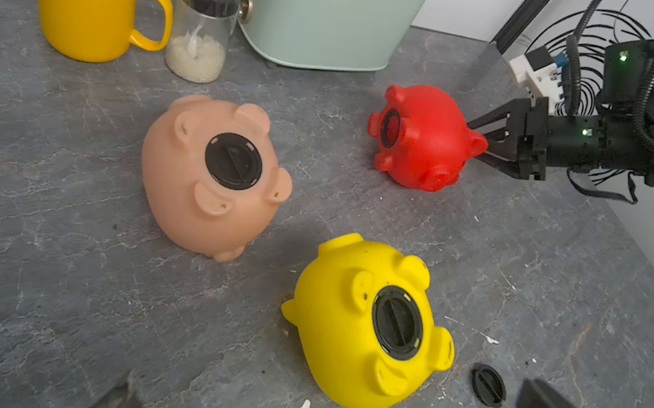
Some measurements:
depth margin the spot at pixel (527, 318) over the pink pig at (214, 176) (metres) = 0.19
point-to-point distance the spot at pixel (506, 81)–the spot at pixel (97, 250) (metres) = 0.76
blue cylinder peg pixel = Not in the image.
range the spot at pixel (92, 147) to the loose black plug at (489, 384) (metres) = 0.42
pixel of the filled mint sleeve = Not in frame.
the spot at pixel (205, 201) camera depth (metres) = 0.27
red pig (x, y) = (423, 135)
